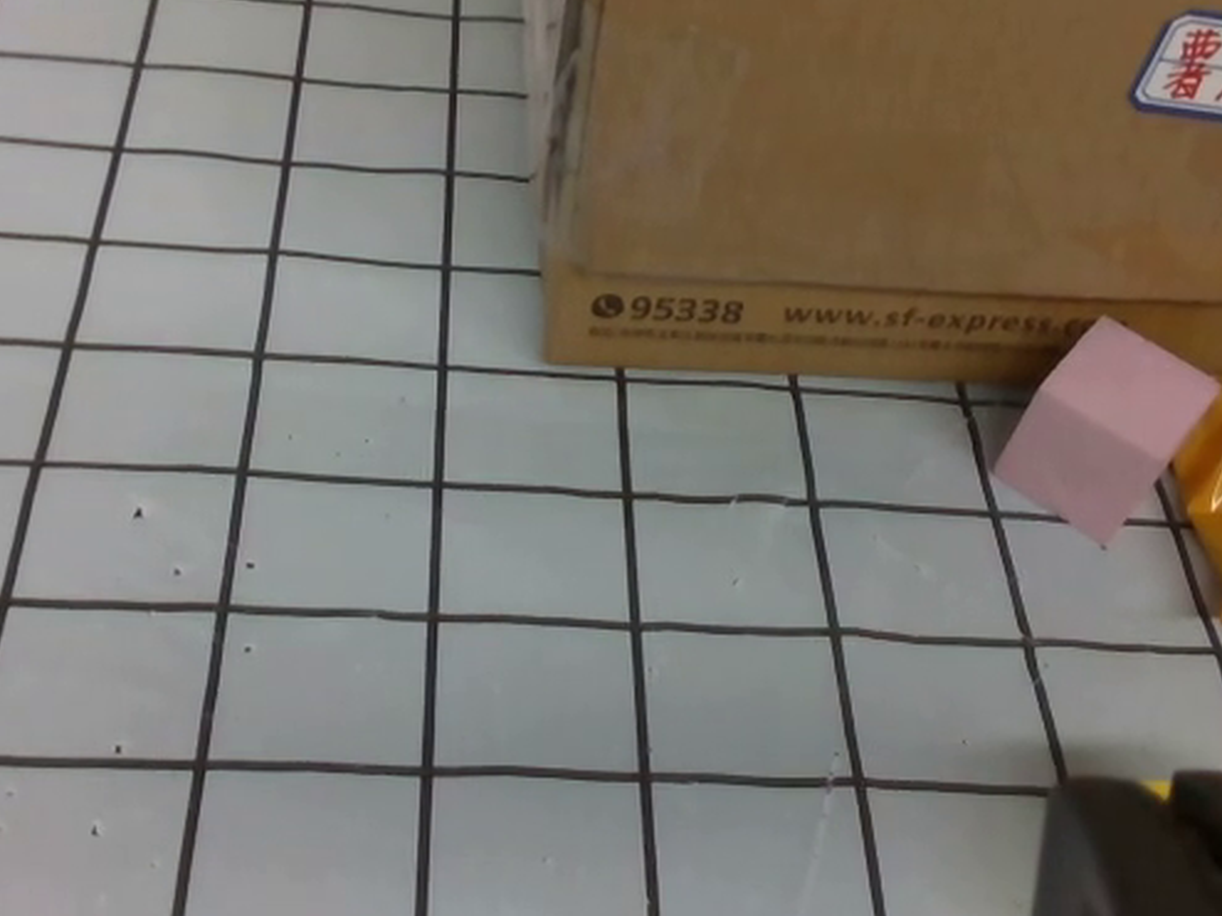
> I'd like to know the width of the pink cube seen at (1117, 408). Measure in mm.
about 34 mm
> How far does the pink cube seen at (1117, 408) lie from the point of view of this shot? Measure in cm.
about 37.0 cm
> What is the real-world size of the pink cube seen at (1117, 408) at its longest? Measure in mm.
about 48 mm
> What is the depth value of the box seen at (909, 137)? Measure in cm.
about 33.9 cm
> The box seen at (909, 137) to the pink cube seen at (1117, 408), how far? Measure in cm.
about 8.8 cm
